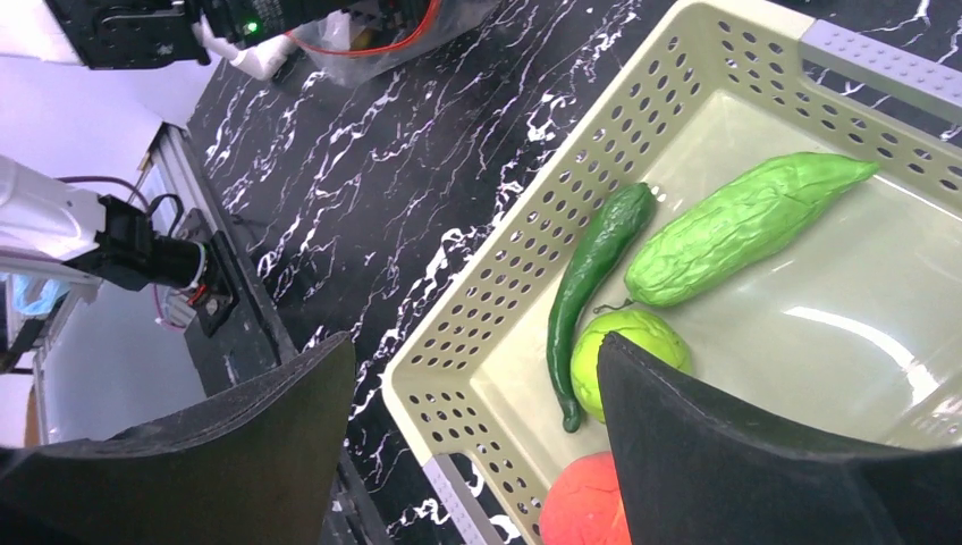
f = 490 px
From the tips of the fingers, how far forward along the approach axis is the basket at pixel (x=500, y=329)? I need it in centimeters. A rough figure will do. Write numbers in words. -> Twelve centimetres
which way to nudge the arm for the basket at pixel (x=500, y=329), left or right -> Right
